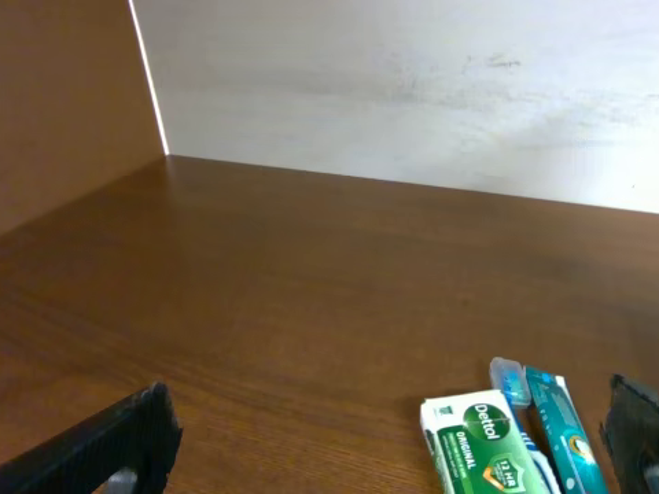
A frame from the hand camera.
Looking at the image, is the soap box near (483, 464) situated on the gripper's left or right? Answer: right
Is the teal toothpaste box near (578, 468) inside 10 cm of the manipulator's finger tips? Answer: nope
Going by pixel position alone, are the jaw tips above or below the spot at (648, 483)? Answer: above
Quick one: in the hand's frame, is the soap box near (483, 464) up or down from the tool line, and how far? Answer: down: 5.4 in
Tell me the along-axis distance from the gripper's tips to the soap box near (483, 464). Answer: 3.6 in
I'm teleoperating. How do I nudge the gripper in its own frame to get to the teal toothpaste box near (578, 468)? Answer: right: 4.1 in, then down: 5.8 in, then forward: 3.8 in
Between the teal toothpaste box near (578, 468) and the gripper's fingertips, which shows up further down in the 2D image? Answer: the teal toothpaste box near (578, 468)
